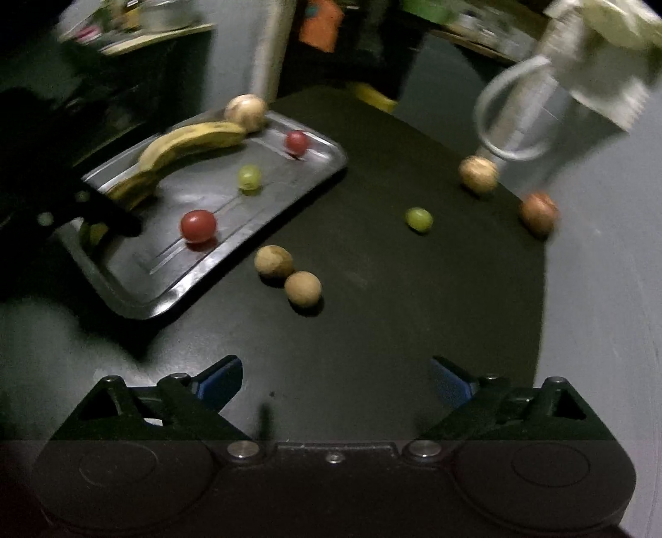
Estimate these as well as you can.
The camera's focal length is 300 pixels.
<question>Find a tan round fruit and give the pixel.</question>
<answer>[245, 111]</answer>
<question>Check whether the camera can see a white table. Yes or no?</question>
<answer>No.</answer>
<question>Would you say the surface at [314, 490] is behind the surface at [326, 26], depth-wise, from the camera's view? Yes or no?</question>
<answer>No.</answer>
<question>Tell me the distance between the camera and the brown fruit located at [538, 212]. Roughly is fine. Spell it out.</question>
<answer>Thirty-seven centimetres.</answer>
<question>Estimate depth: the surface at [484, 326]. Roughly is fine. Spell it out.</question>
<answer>Twenty-eight centimetres.</answer>
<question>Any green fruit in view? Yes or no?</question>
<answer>Yes.</answer>
